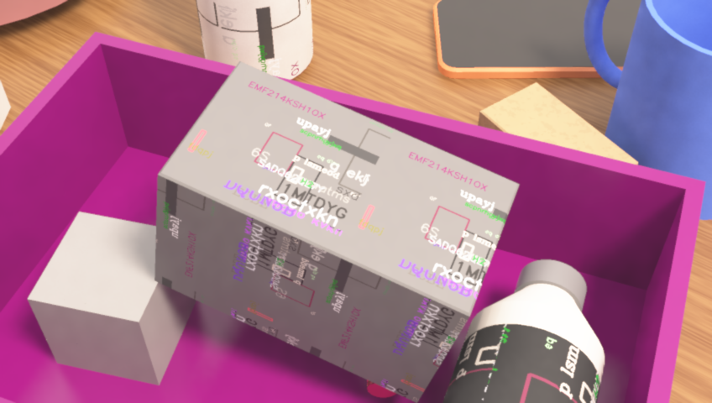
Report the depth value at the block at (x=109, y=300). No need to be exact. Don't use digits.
Three hundred seventy-eight millimetres
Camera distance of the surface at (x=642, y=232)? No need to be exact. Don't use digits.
Four hundred fourteen millimetres
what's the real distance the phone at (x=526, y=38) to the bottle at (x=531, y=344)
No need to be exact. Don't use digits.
Two hundred sixty-seven millimetres
